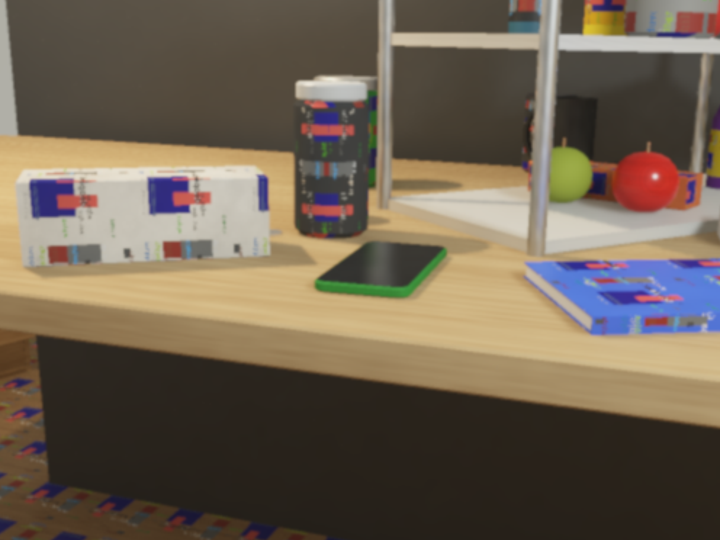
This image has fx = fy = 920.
Question: Say whether the book at (706, 296) sits closer to the lens than the jar at (331, 158) does. Answer yes or no.
Answer: yes

Question: Tell me the distance from the camera to the point at (633, 375).
Answer: 514 millimeters

Question: Depth to the point at (495, 298), please.
Answer: 654 millimeters

Question: The point at (311, 536) vs the point at (623, 189): is the first one nearer the camera? Answer yes or no.
Answer: no

Question: Find the depth of the point at (590, 267).
Answer: 697 millimeters

Question: I want to know how far the point at (656, 86) is from the camera.
Answer: 1341 millimeters

Question: Compute the depth of the point at (664, 222) in camera coordinates.
Answer: 882 millimeters

Question: If I drew a straight line from the point at (656, 86) to the jar at (331, 158), how long would it be?
Answer: 715 millimeters

